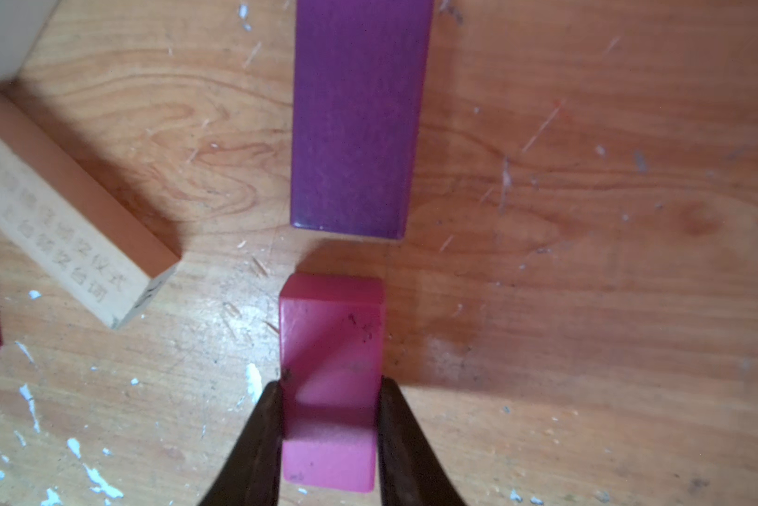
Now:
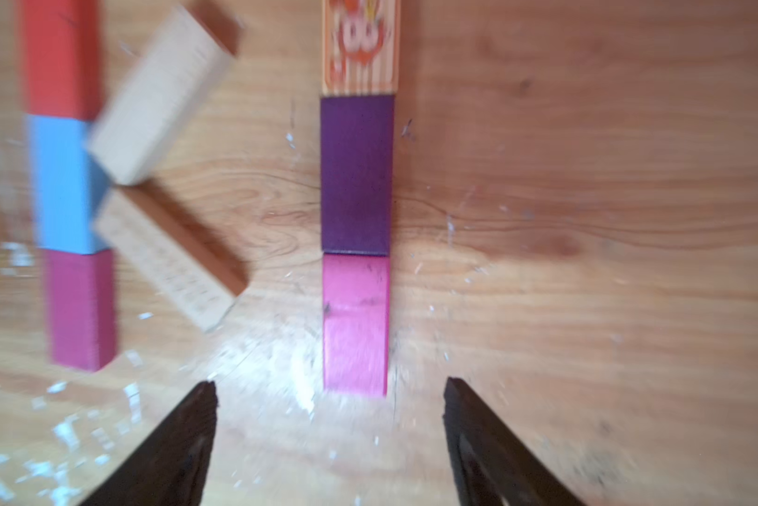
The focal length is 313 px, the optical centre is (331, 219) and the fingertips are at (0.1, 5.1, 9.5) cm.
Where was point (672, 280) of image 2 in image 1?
out of view
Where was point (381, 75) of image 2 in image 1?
out of view
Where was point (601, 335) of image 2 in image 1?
[724, 359]
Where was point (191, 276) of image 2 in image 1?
[81, 241]
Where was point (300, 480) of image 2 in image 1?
out of view
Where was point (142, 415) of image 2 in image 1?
[43, 426]
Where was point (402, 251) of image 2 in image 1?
[423, 215]
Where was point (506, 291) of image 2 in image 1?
[583, 286]
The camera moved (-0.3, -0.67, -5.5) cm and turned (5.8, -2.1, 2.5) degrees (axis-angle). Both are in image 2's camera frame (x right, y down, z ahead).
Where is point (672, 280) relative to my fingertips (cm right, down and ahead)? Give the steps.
Match in image 1: out of view, so can't triangulate
Depth by eye ≈ 12.5 cm
Right of the camera = (x − centre x) × depth ÷ focal length = (672 − 331) × 12.5 ÷ 313 = 13.6 cm
Down from the camera = (y − centre y) × depth ÷ focal length = (280 − 219) × 12.5 ÷ 313 = 2.4 cm
Offset = (right, down, depth) − fingertips = (13.6, 2.4, 12.5) − (0.1, 5.1, 9.5) = (13.5, -2.7, 3.0) cm
Is that point where the fingertips would close? no
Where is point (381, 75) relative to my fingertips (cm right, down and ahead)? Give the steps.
Match in image 1: out of view, so can't triangulate
Depth by eye ≈ 11.9 cm
Right of the camera ≈ 1.9 cm
Down from the camera ≈ -5.1 cm
Offset = (right, down, depth) − fingertips = (1.9, -5.1, 11.9) − (0.1, 5.1, 9.5) = (1.8, -10.2, 2.4) cm
Is that point where the fingertips would close? no
